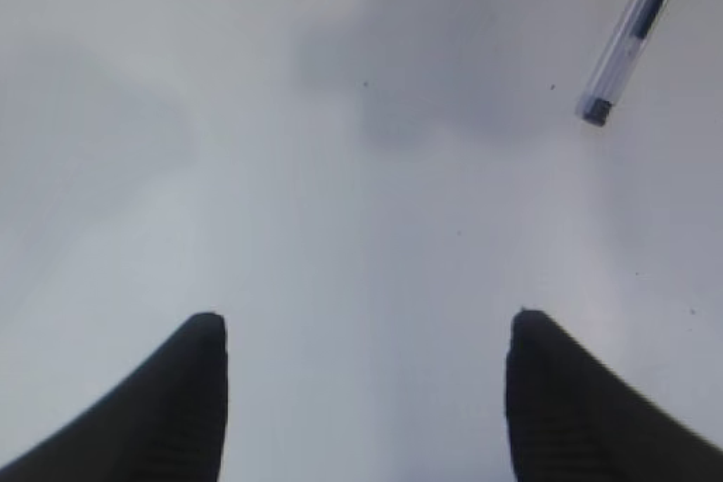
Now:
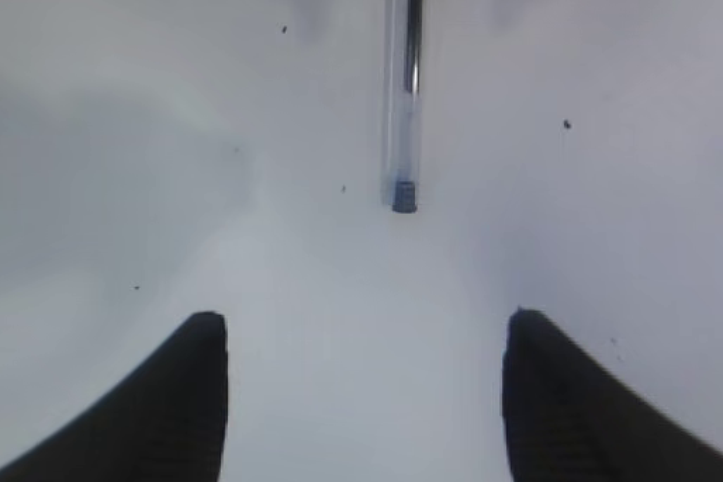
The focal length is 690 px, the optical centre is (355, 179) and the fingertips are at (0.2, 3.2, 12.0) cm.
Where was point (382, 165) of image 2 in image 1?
[591, 82]
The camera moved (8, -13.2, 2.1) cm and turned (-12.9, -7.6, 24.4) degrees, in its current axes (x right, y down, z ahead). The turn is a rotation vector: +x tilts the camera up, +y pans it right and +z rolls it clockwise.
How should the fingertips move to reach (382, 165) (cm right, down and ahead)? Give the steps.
Same point in image 1: (591, 82)
Lens distortion: small
Without the rotation = (591, 82) rotated by (12.9, 7.6, -24.4) degrees = (613, -215)
Shift in y = -215 - 165 = -380 px
Pixels from centre = -215 - 179 = -394 px
Depth = (focal length * move down - pixels from centre * move ahead) / shift = (690 * (-13.2) - (-394) * 2.1) / (-380) = (-9108 - (-827.4)) / (-380) = -8280.6 / (-380) = 21.8 cm
Right of the camera = (x - centre x) * depth / focal length = (382 - 355) * 21.8 / 690 = 0.9 cm
Down from the camera = (y - centre y) * depth / focal length = (165 - 179) * 21.8 / 690 = -0.4 cm
Offset = (right, down, depth) - fingertips = (0.9, -0.4, 21.8) - (0.2, 3.2, 12.0) = (0.7, -3.6, 9.8) cm
Would closing now pinch that exact spot? no
